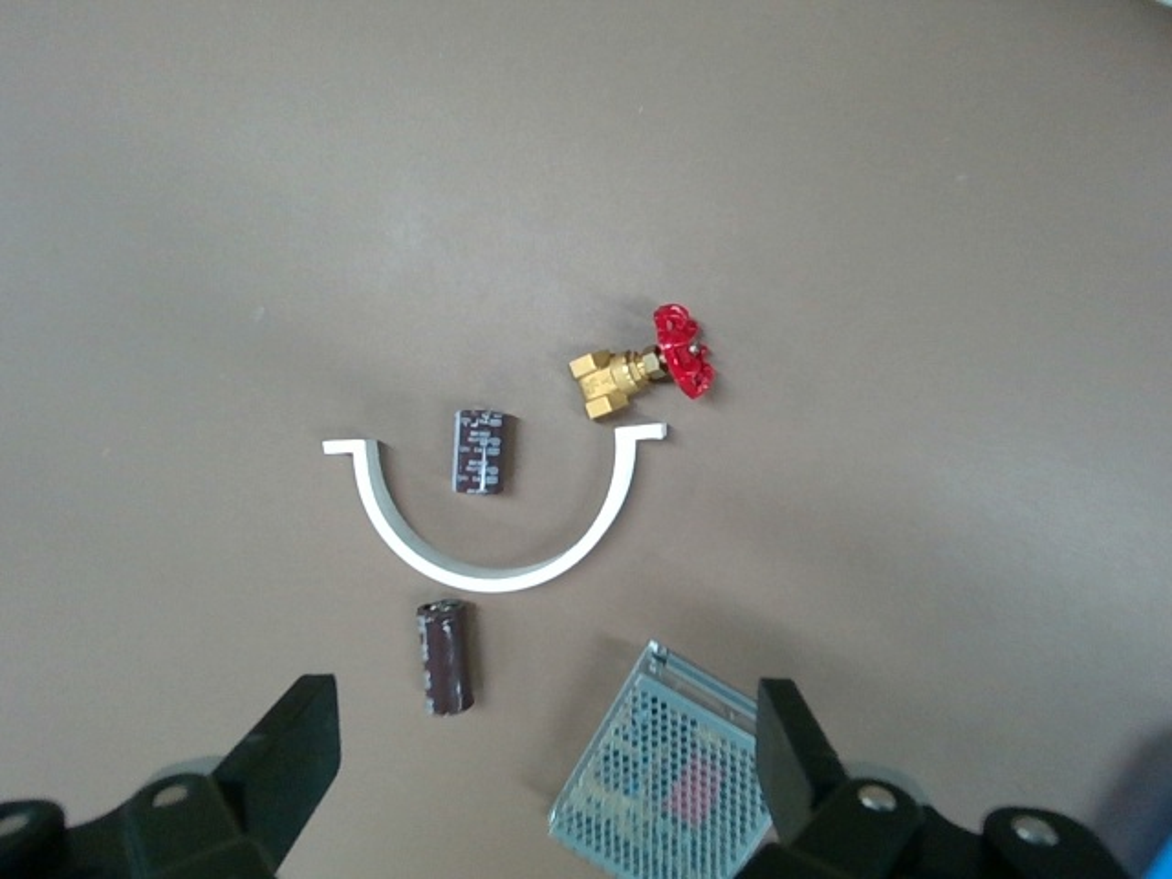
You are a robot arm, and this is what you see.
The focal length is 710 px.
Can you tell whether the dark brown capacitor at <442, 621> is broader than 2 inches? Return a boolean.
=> false
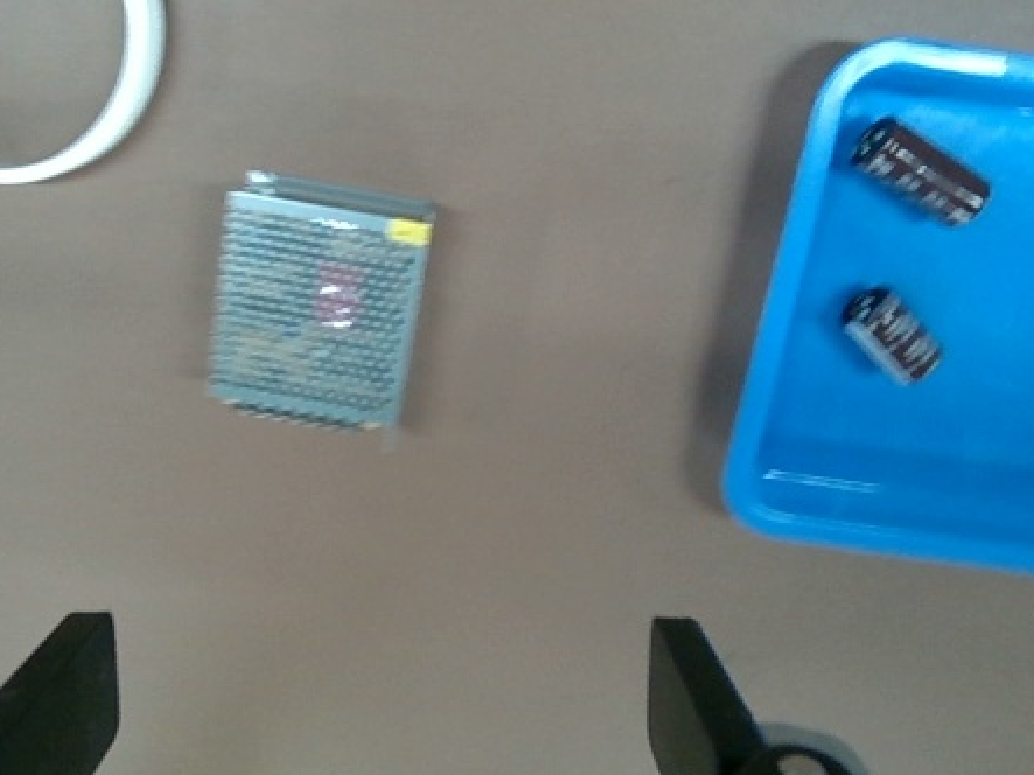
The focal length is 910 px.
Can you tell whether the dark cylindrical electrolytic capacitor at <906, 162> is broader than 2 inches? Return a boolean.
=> false
